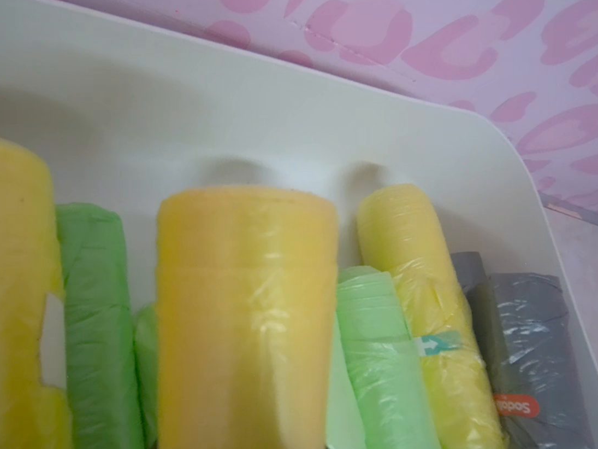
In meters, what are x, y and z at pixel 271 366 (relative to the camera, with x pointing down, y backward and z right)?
(0.023, -0.062, -0.005)

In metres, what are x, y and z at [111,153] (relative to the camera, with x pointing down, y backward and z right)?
(-0.034, -0.175, -0.096)

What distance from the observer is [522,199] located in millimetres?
267

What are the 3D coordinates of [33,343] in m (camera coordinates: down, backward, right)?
(0.029, -0.084, -0.068)

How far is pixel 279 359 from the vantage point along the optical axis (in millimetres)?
63

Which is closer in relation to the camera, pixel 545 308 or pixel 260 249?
pixel 260 249

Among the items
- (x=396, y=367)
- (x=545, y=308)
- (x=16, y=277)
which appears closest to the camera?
(x=16, y=277)

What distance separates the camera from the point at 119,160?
0.18 m

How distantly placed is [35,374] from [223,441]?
58 mm

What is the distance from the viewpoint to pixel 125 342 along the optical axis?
4.84 inches

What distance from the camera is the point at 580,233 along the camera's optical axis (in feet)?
1.61

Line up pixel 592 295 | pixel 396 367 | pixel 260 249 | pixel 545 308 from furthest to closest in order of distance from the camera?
pixel 592 295, pixel 545 308, pixel 396 367, pixel 260 249

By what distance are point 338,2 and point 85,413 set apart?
0.815 feet

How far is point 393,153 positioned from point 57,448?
23.9 cm

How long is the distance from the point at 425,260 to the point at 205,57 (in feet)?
0.52

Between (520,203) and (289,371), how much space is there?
25.2 centimetres

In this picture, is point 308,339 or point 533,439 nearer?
point 308,339

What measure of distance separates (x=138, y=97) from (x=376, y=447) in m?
0.18

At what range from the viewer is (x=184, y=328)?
0.06m

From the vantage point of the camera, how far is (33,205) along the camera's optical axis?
0.312 feet

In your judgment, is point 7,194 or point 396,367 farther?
point 396,367

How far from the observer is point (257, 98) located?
18.0 cm

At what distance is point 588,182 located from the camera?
0.50 meters
